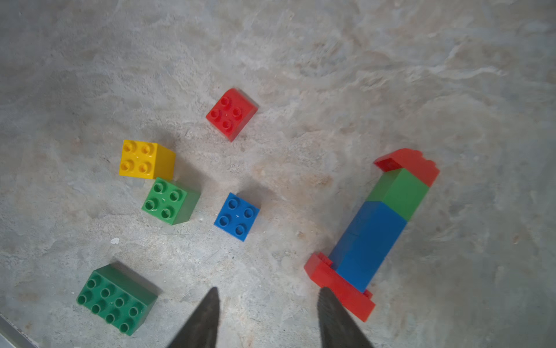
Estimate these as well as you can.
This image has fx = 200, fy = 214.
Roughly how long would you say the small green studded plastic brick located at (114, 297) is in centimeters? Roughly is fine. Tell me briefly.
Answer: It's 6 centimeters long.
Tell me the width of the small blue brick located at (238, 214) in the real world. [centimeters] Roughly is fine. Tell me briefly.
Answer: My estimate is 3 centimeters.
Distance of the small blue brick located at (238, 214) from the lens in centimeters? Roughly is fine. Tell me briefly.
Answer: Roughly 18 centimeters from the viewpoint.
